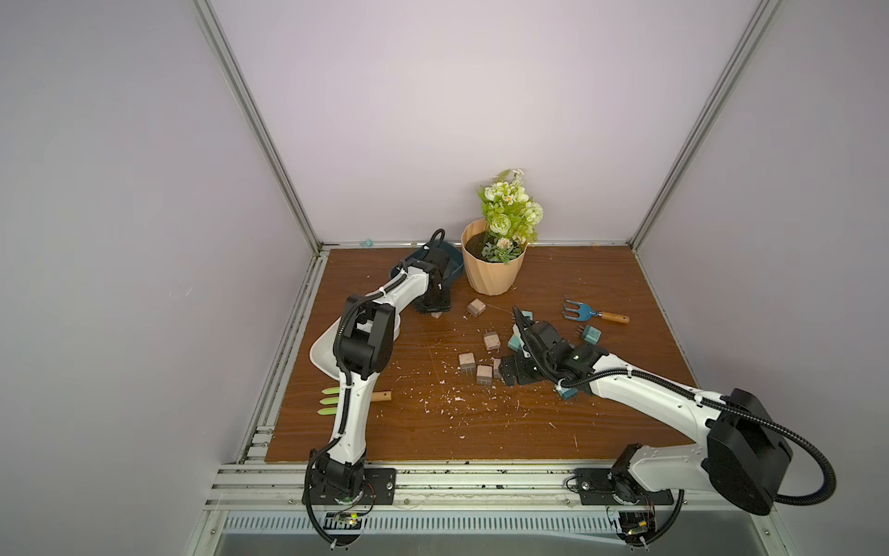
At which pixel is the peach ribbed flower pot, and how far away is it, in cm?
(489, 277), 99.1 cm
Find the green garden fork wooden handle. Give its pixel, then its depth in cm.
(377, 396), 86.5 cm
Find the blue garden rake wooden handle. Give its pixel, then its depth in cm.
(585, 312), 104.7 cm
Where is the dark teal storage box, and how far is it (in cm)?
(454, 255), 112.7 cm
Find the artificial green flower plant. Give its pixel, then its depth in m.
(512, 217), 0.921 m
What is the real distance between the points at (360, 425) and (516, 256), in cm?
58.2
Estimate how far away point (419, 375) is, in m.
0.92
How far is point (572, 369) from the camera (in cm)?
58.6
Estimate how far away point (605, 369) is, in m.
0.56
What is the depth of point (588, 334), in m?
0.97
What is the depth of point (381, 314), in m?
0.59
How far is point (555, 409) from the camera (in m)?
0.86
